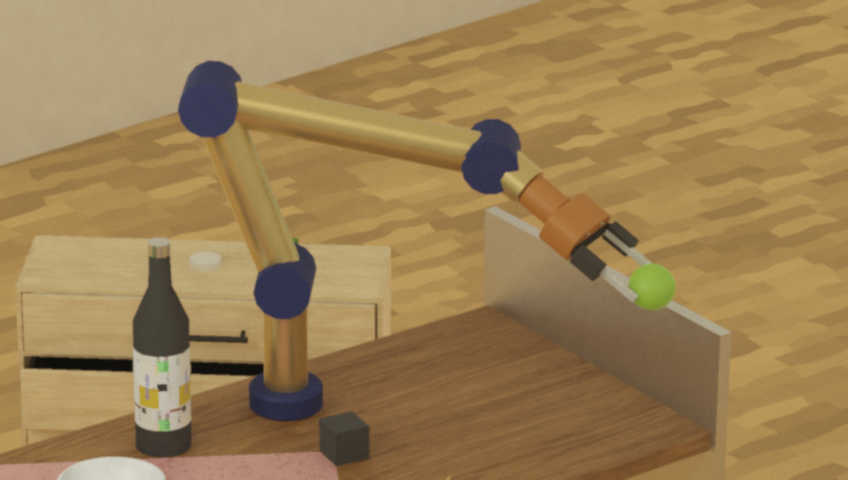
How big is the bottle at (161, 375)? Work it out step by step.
Actual span ≈ 30.8 cm
Edge pixels: (158, 237), (164, 457)
Apparent span = √((164 - 158)² + (457 - 237)²) = 220 px
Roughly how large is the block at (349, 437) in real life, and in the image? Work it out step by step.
Actual span ≈ 7.1 cm
Edge pixels: (319, 444), (368, 433)
Apparent span = √((368 - 319)² + (444 - 433)²) = 50 px
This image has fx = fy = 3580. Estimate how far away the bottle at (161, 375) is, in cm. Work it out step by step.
Distance = focal length · actual span / apparent span = 3580 · 30.8 / 220 = 501.2 cm
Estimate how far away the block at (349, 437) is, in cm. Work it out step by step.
Distance = focal length · actual span / apparent span = 3580 · 7.1 / 50 = 508.4 cm
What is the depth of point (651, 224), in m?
7.554
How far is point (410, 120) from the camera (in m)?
4.865
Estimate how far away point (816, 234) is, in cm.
751.3
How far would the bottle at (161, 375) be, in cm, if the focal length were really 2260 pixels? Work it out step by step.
Distance = focal length · actual span / apparent span = 2260 · 30.8 / 220 = 316.4 cm
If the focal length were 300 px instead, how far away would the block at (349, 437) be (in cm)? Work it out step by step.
Distance = focal length · actual span / apparent span = 300 · 7.1 / 50 = 42.6 cm
